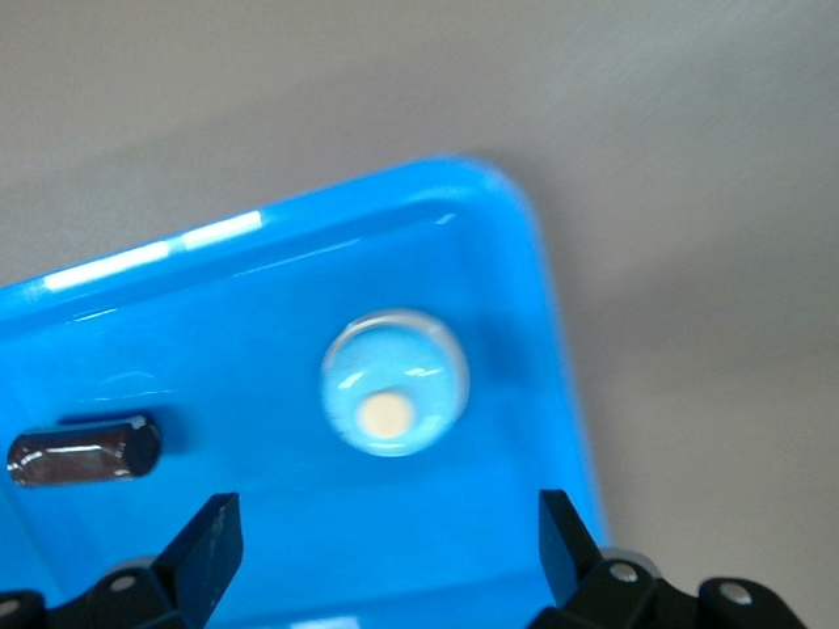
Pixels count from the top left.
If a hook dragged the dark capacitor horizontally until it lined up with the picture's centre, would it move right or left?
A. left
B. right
B
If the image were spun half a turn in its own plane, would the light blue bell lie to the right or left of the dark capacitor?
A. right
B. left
B
